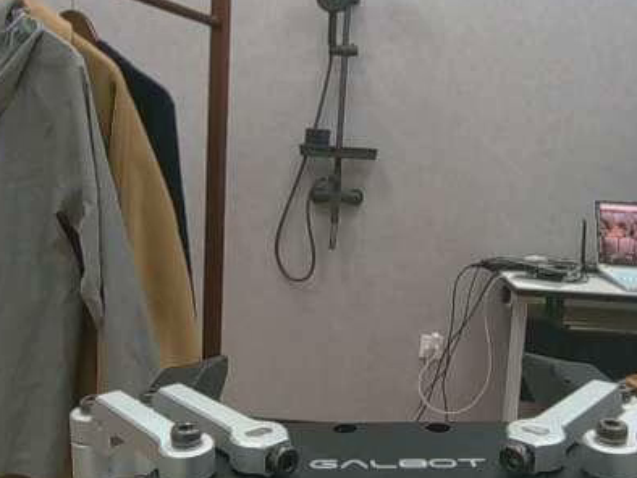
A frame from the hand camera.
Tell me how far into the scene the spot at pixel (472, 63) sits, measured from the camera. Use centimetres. 225.0 centimetres.
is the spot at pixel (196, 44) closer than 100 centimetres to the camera No.
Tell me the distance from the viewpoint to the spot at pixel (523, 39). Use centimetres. 222.5 centimetres.
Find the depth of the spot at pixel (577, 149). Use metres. 2.262 metres.
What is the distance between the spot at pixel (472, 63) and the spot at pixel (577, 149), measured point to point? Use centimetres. 49.4 centimetres.
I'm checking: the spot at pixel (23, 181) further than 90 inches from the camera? No.
